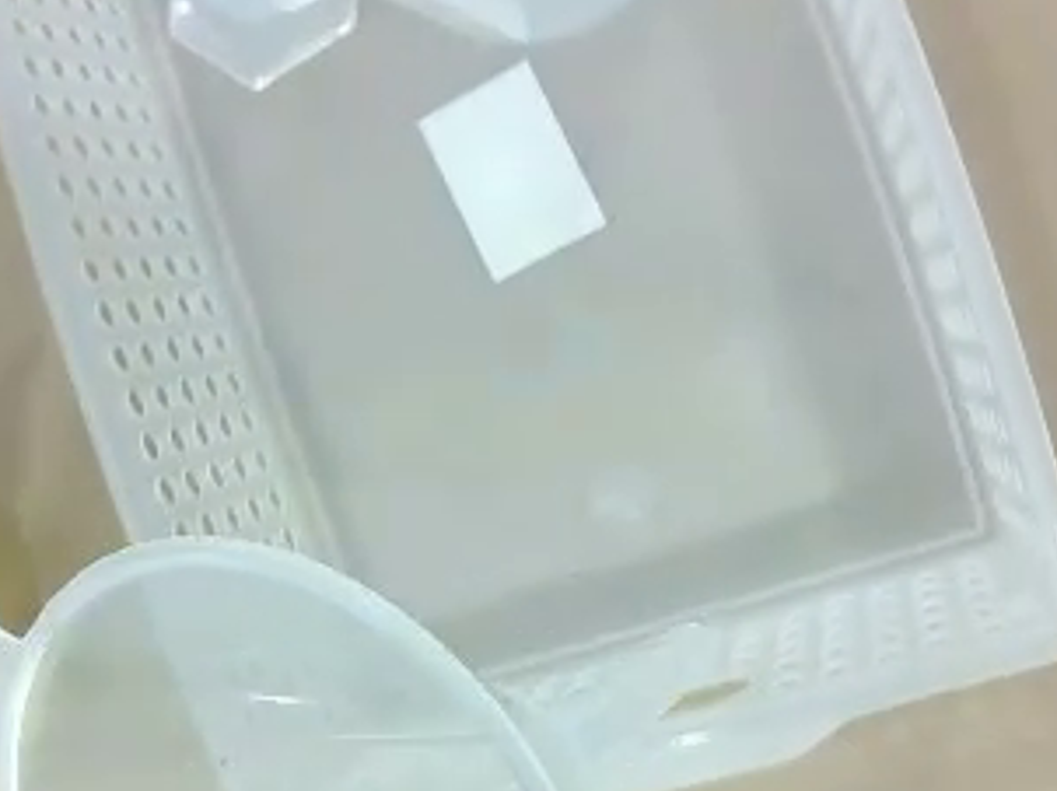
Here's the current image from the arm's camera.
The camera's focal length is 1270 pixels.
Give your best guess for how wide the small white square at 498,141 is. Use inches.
roughly 1.4 inches
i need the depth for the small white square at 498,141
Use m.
roughly 0.337 meters
